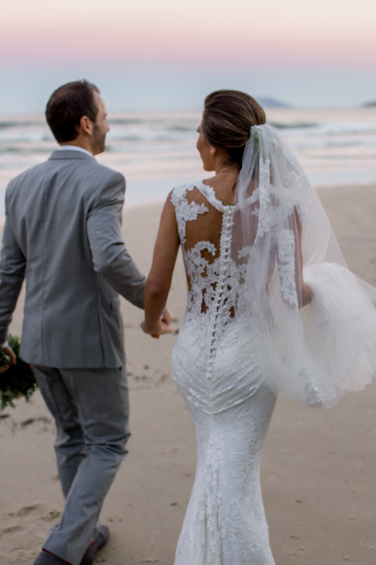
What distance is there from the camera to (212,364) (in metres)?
2.50

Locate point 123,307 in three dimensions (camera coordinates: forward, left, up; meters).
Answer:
(7.30, 0.68, -0.26)

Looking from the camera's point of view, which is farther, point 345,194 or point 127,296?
point 345,194

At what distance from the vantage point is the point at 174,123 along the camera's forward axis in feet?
134

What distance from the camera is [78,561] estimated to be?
2.86 meters

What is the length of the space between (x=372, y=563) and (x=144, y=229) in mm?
7888

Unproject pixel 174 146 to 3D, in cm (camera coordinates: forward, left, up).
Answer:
(2753, 51, 541)

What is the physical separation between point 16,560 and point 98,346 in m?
1.21

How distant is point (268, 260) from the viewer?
249cm

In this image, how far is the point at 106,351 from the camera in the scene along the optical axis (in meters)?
2.95

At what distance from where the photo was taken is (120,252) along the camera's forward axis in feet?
9.18

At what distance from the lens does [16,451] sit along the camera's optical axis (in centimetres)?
434

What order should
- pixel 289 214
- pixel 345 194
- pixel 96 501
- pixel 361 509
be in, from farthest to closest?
1. pixel 345 194
2. pixel 361 509
3. pixel 96 501
4. pixel 289 214

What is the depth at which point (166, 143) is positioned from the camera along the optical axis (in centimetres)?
2875

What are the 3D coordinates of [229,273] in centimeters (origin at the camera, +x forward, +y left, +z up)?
(251, -15, 3)

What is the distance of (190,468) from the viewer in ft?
13.5

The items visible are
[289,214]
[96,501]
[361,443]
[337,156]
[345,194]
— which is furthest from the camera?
[337,156]

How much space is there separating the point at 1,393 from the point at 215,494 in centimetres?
139

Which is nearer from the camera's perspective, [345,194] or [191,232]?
[191,232]

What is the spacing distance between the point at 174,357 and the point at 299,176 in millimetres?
838

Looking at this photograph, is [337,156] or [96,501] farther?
[337,156]

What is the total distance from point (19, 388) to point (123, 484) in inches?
39.1

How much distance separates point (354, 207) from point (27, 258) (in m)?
10.3
